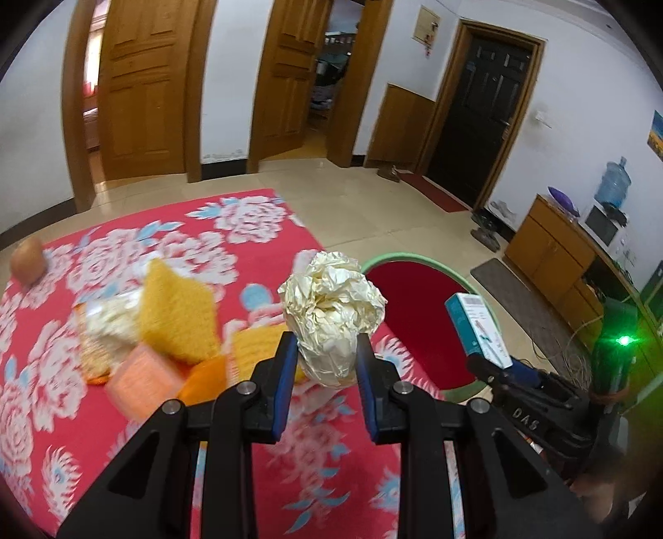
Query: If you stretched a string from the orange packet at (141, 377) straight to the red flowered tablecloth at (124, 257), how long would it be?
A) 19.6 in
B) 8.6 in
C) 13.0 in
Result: B)
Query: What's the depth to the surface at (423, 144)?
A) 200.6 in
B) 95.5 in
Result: B)
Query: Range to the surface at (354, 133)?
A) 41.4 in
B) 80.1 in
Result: B)
